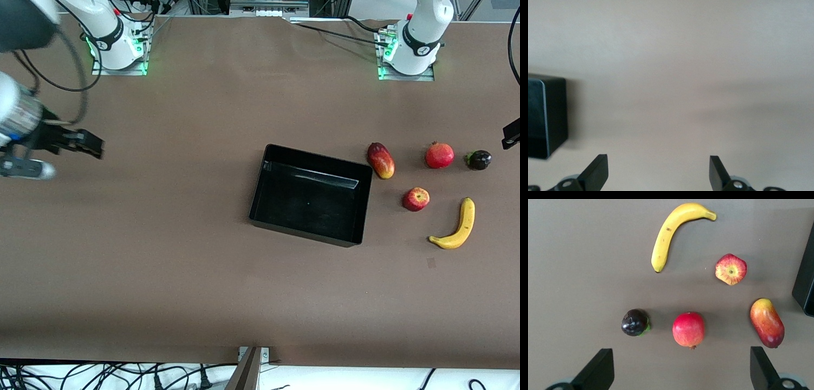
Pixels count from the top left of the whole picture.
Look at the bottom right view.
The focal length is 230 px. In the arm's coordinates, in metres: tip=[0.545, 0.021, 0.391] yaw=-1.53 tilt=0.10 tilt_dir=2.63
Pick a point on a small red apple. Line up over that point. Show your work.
Small red apple: pixel (731, 269)
Going straight down, the gripper lands at: (702, 262)
Error right in the image: about 0.065 m
Error up in the image: about -0.005 m
Image right, in the arm's axes = (cos(yaw), sin(yaw)) = (cos(-1.53), sin(-1.53)) = (0.041, -0.999)
Image up, in the arm's axes = (-sin(yaw), cos(yaw)) = (0.999, 0.041)
Move = error right * image right + error up * image up = 0.065 * (0.041, -0.999) + (-0.005) * (0.999, 0.041) = (-0.002, -0.065) m
Goal = tip + move = (0.545, 0.021) + (-0.002, -0.065) = (0.543, -0.044) m
Distance to move = sqrt((-0.002)^2 + (-0.065)^2) = 0.065 m
Already lined up (within 0.02 m)? 0.065 >= 0.02, so no
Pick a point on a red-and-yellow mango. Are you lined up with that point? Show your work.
Red-and-yellow mango: pixel (767, 323)
Going straight down, the gripper lands at: (702, 262)
Error right in the image: about 0.148 m
Error up in the image: about -0.134 m
Image right, in the arm's axes = (cos(yaw), sin(yaw)) = (cos(-1.53), sin(-1.53)) = (0.041, -0.999)
Image up, in the arm's axes = (-sin(yaw), cos(yaw)) = (0.999, 0.041)
Move = error right * image right + error up * image up = 0.148 * (0.041, -0.999) + (-0.134) * (0.999, 0.041) = (-0.128, -0.153) m
Goal = tip + move = (0.545, 0.021) + (-0.128, -0.153) = (0.417, -0.132) m
Distance to move = sqrt((-0.128)^2 + (-0.153)^2) = 0.199 m
Lined up (within 0.02 m)? 0.199 >= 0.02, so no
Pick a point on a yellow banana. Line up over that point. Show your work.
Yellow banana: pixel (671, 231)
Going straight down, the gripper lands at: (702, 262)
Error right in the image: about -0.064 m
Error up in the image: about 0.077 m
Image right, in the arm's axes = (cos(yaw), sin(yaw)) = (cos(-1.53), sin(-1.53)) = (0.041, -0.999)
Image up, in the arm's axes = (-sin(yaw), cos(yaw)) = (0.999, 0.041)
Move = error right * image right + error up * image up = -0.064 * (0.041, -0.999) + 0.077 * (0.999, 0.041) = (0.074, 0.067) m
Goal = tip + move = (0.545, 0.021) + (0.074, 0.067) = (0.619, 0.088) m
Distance to move = sqrt(0.074^2 + 0.067^2) = 0.100 m
Already lined up (within 0.02 m)? 0.100 >= 0.02, so no
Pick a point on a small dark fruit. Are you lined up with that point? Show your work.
Small dark fruit: pixel (634, 323)
Going straight down, the gripper lands at: (702, 262)
Error right in the image: about -0.153 m
Error up in the image: about -0.127 m
Image right, in the arm's axes = (cos(yaw), sin(yaw)) = (cos(-1.53), sin(-1.53)) = (0.041, -0.999)
Image up, in the arm's axes = (-sin(yaw), cos(yaw)) = (0.999, 0.041)
Move = error right * image right + error up * image up = -0.153 * (0.041, -0.999) + (-0.127) * (0.999, 0.041) = (-0.133, 0.148) m
Goal = tip + move = (0.545, 0.021) + (-0.133, 0.148) = (0.412, 0.169) m
Distance to move = sqrt((-0.133)^2 + 0.148^2) = 0.199 m
Lined up (within 0.02 m)? 0.199 >= 0.02, so no
